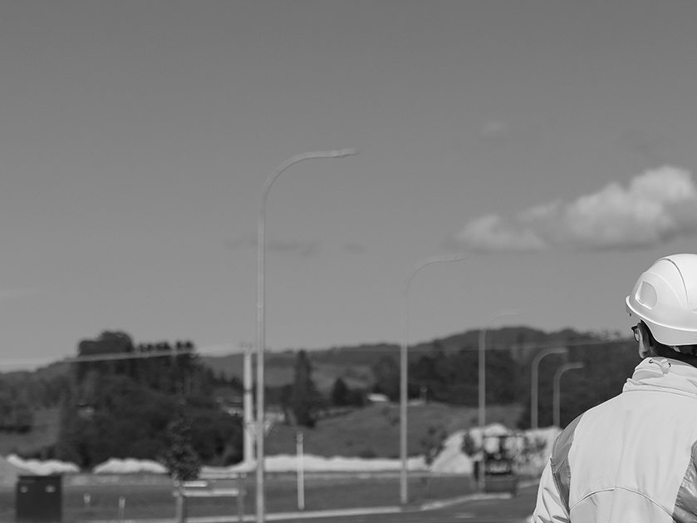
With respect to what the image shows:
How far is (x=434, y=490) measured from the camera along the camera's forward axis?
75.4 metres

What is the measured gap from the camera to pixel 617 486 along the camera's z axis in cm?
393

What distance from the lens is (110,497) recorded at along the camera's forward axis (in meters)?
70.9

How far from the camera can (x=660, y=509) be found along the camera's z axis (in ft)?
12.7

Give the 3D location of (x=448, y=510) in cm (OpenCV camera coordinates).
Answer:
(313, 782, 5081)

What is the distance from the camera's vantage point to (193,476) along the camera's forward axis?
47.1m

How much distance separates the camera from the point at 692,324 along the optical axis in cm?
414

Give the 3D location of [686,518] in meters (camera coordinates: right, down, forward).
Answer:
(0.81, 0.62, 3.85)

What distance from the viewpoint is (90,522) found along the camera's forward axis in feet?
147

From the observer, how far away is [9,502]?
68469 mm

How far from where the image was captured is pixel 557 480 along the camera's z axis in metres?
4.15

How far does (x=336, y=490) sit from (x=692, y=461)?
67194 mm

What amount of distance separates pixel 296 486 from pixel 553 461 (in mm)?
71505

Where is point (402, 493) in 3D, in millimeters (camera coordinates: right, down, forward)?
(1898, 8117, 56847)
